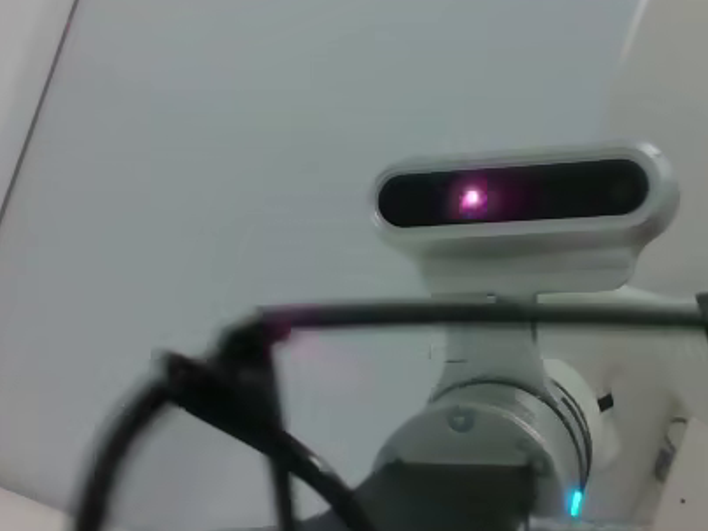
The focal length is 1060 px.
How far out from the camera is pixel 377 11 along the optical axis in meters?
0.739

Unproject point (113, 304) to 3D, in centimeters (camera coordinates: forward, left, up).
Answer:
(75.9, 17.1, -2.7)

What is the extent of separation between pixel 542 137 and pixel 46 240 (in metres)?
0.356

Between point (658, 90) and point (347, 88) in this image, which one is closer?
point (347, 88)

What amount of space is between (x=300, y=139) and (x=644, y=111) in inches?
37.28

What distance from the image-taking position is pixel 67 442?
760mm

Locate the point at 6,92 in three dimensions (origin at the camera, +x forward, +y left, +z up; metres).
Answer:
(0.723, 0.233, 0.116)

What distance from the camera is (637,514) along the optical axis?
5.937ft

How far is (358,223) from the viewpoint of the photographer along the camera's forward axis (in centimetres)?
73.6

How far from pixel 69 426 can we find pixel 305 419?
17.0 centimetres

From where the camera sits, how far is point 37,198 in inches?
30.21

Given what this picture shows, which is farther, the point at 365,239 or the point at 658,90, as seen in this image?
the point at 658,90

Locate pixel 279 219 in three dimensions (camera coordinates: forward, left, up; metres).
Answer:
(0.745, 0.052, 0.032)

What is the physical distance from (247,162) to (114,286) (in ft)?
0.426

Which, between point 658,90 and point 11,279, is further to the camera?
point 658,90

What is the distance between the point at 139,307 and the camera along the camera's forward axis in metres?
0.757

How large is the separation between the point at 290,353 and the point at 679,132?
109.4 cm

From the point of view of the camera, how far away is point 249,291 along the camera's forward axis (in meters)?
0.747

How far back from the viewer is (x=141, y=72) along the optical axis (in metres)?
0.760

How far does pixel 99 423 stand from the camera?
0.759 metres

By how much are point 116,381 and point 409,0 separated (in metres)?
0.335
